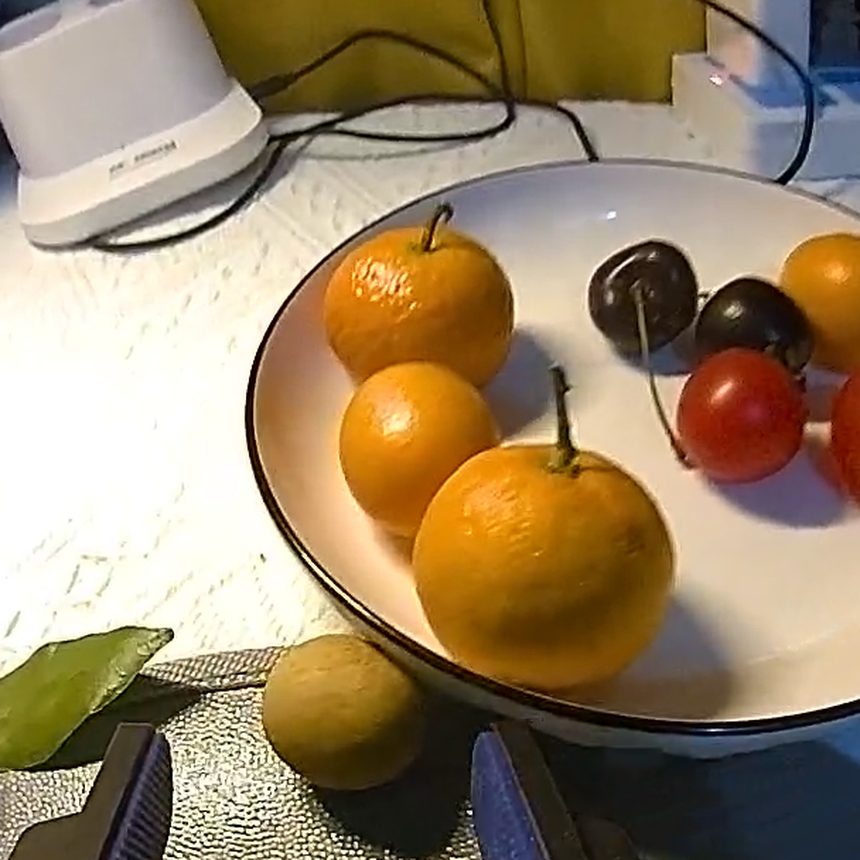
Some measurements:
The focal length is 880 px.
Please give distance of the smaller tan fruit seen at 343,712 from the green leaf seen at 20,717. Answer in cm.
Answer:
7.2 cm
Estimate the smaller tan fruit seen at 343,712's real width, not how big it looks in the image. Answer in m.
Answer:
0.027 m
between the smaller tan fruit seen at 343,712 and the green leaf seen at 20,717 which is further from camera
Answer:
the green leaf
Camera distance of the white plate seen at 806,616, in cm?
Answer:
14.9 cm
